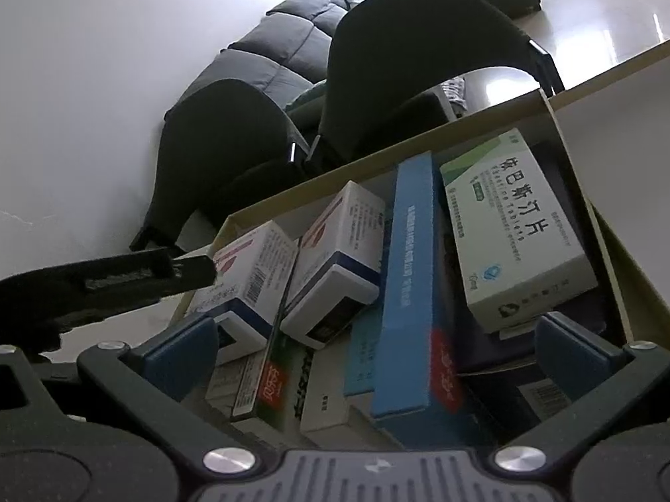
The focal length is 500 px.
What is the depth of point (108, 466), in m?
0.048
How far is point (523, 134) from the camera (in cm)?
28.3
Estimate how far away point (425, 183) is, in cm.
27.3
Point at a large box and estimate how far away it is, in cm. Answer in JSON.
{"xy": [524, 262], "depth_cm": 19.1}
